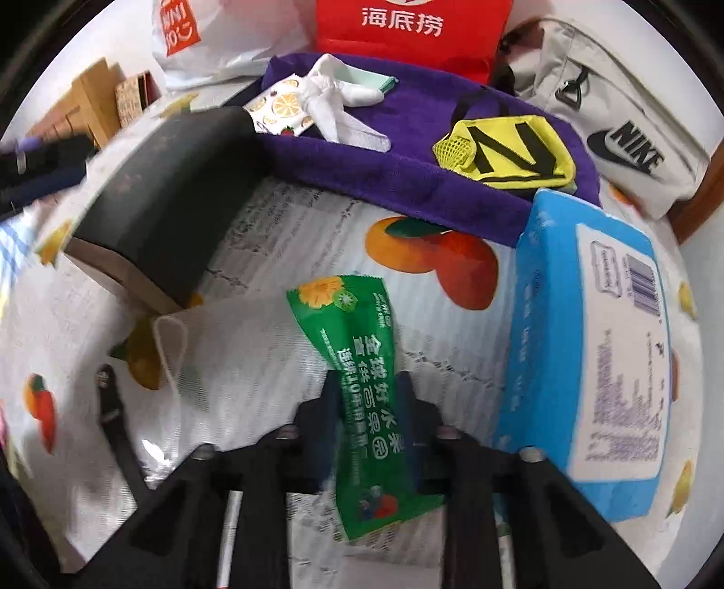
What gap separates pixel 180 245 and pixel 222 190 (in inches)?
1.63

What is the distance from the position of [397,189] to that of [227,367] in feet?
0.44

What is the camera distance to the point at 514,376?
0.398 ft

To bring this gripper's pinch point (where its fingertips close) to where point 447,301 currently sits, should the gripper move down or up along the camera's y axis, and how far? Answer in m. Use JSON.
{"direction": "up", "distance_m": 0.041}

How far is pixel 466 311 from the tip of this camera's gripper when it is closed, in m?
0.07

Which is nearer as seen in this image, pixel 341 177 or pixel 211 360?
pixel 211 360

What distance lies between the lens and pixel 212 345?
0.13m

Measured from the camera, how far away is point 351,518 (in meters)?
0.10

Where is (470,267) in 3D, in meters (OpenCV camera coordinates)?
(0.062, -0.024, 0.158)

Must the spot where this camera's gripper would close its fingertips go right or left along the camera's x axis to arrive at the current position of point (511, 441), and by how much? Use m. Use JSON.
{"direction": "right", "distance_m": 0.061}

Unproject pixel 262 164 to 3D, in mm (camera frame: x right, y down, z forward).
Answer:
(-71, -97, 160)

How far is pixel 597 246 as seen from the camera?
0.327 ft

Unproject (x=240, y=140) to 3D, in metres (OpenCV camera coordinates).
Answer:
(-0.074, -0.097, 0.127)

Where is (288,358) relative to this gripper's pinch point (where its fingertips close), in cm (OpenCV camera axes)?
(-4.0, -1.2, 0.2)

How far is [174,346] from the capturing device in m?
0.12

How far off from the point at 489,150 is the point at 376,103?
11.4 cm

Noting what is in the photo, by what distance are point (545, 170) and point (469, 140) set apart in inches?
2.34

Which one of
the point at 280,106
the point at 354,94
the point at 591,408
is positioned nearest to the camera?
the point at 591,408

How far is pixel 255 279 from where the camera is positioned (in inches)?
5.78

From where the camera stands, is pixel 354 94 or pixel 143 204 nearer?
pixel 143 204

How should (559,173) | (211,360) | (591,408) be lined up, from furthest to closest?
(559,173) > (211,360) > (591,408)

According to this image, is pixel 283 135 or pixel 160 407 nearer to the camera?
pixel 160 407

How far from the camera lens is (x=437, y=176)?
5.49 inches

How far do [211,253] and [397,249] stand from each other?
111mm

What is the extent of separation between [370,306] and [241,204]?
0.11 meters

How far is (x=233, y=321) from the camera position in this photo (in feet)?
0.45

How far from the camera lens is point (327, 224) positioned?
0.533 feet
